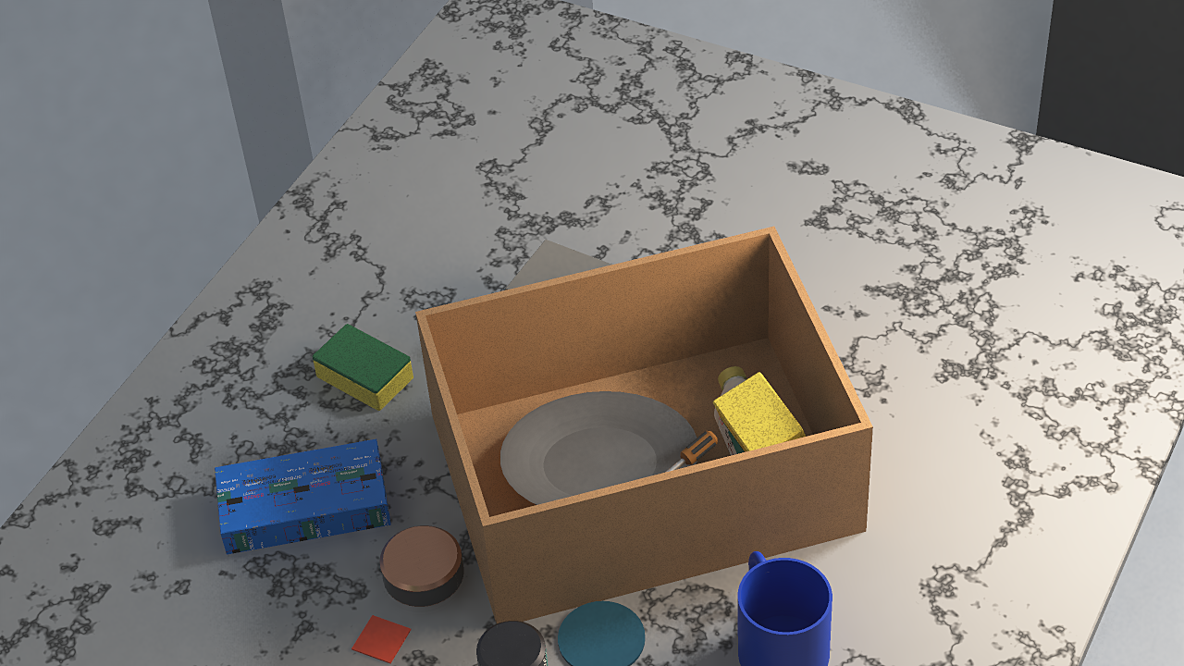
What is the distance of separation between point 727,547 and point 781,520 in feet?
0.203

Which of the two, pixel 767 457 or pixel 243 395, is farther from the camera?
pixel 243 395

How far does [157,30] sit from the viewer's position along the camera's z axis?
166.75 inches

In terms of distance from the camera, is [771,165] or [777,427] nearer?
[777,427]

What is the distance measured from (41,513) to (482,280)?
57.2 centimetres

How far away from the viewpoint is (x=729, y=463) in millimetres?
2146

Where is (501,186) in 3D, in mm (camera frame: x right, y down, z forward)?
(-111, -180, 2680)

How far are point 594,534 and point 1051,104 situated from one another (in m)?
1.750

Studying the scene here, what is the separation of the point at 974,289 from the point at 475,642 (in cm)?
73.1

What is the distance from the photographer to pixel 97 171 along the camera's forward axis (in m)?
3.969

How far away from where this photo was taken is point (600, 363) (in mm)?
2433

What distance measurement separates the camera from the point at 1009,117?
393.8 centimetres

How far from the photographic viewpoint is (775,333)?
96.12 inches

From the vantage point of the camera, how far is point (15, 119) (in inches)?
160.59

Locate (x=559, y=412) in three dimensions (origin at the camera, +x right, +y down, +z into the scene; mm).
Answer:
(-36, 87, 2390)

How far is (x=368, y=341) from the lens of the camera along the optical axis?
246.5 cm

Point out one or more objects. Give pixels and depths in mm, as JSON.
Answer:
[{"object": "mug", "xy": [783, 609], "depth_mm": 2212}]
